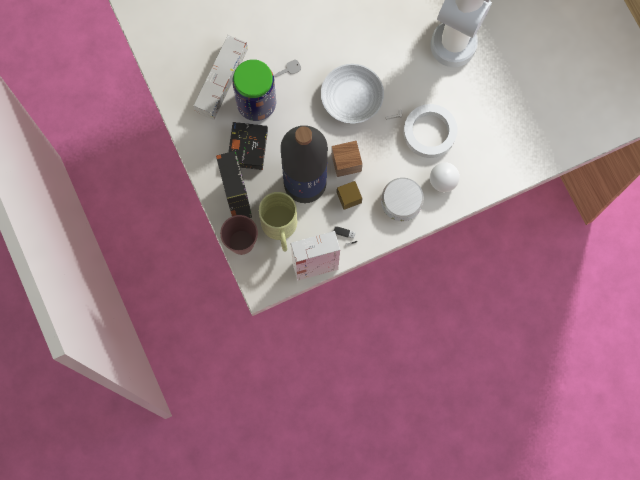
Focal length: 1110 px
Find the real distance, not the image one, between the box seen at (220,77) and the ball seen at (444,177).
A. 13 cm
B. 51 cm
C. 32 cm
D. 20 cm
B
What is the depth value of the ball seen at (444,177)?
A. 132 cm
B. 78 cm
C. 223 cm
C
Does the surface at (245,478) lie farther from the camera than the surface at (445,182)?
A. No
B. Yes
B
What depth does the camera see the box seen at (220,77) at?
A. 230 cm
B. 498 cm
A
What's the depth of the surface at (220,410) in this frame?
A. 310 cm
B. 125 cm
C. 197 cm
A
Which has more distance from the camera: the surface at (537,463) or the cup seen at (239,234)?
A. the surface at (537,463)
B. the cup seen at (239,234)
A
